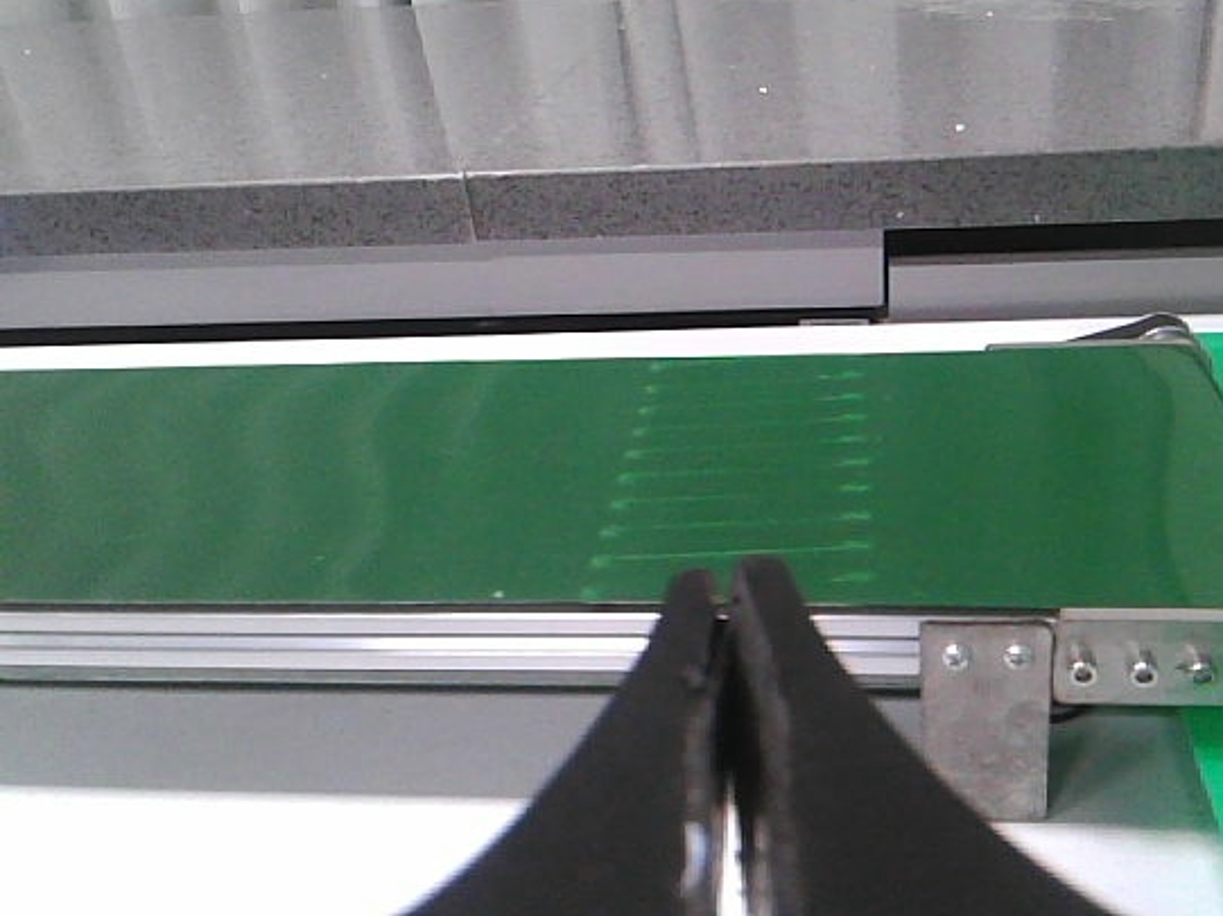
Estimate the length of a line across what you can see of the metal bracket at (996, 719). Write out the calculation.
Physical span ~ 3.2 cm
Opposite edges: (923, 719), (1047, 719)
Apparent span = 1047 - 923 = 124 px
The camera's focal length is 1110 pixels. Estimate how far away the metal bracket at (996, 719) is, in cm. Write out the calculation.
Depth = focal length * physical span / apparent span = 1110 * 3.2 / 124 = 28.6 cm
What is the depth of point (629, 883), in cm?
6.3
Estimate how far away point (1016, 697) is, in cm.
29.4
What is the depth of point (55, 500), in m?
0.370
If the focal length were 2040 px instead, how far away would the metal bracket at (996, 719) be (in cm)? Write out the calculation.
Depth = focal length * physical span / apparent span = 2040 * 3.2 / 124 = 52.6 cm
